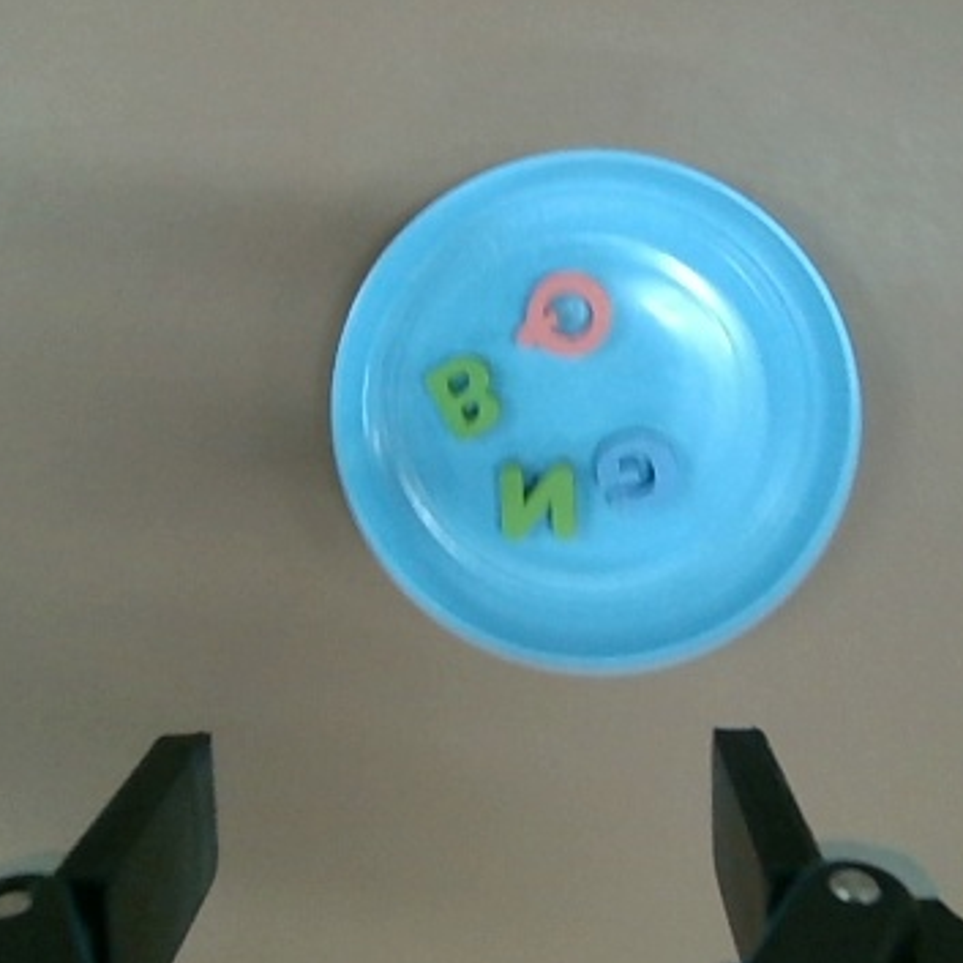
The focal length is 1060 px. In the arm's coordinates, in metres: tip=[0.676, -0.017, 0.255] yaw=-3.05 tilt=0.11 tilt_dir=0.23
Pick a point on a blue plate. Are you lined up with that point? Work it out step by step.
Blue plate: pixel (598, 405)
Spot straight below the gripper: (566, 447)
Error right in the picture ≈ 0.014 m
Error up in the picture ≈ 0.017 m
Picture right, in the arm's axes = (cos(yaw), sin(yaw)) = (cos(-3.05), sin(-3.05)) = (-0.996, -0.091)
Picture up, in the arm's axes = (-sin(yaw), cos(yaw)) = (0.091, -0.996)
Move = error right * picture right + error up * picture up = 0.014 * (-0.996, -0.091) + 0.017 * (0.091, -0.996) = (-0.012, -0.018) m
Target = tip + move = (0.676, -0.017) + (-0.012, -0.018) = (0.664, -0.035) m
Length of the move = sqrt((-0.012)^2 + (-0.018)^2) = 0.022 m
Lined up (within 0.02 m)? 0.022 >= 0.02, so no
